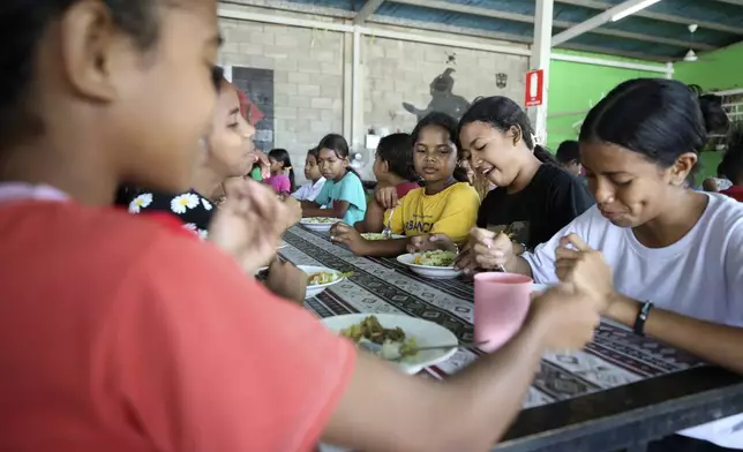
Question: Camera-to-plate of rice and vegetables @ <397, 338> range? No need to be exact. Say it as you would aloud.
Answer: One thousand ninety-nine millimetres.

Question: Camera-to-pink plastic cup range? No need to be exact. Say it as you would aloud.
Answer: One thousand one hundred one millimetres.

Question: Camera-to-white ceramic plate @ <411, 331> range? No need to be exact. Say it as you would aloud.
Answer: One thousand one hundred forty-seven millimetres.

Question: Camera-to-spot at <239, 296> range? No need to be exact. Say it as you would aloud.
Answer: Six hundred forty-three millimetres.

Question: Camera-to-spot at <197, 81> range? No need to be exact. Say it as you would aloud.
Answer: Seven hundred thirty-four millimetres.

Question: Camera-to-spot at <50, 220> range? No need to be exact. Say it as you would aloud.
Answer: Six hundred thirty-six millimetres.

Question: What is the distance between the camera and the spot at <47, 45>? No need to be exact. Say it as you would aloud.
Answer: Six hundred sixty-nine millimetres.

Question: Between the pink plastic cup @ <500, 307> and the plate of rice and vegetables @ <397, 338>, what's the distance? No need to be exact. Say it as you would aloud.
Answer: One hundred seventy-two millimetres.

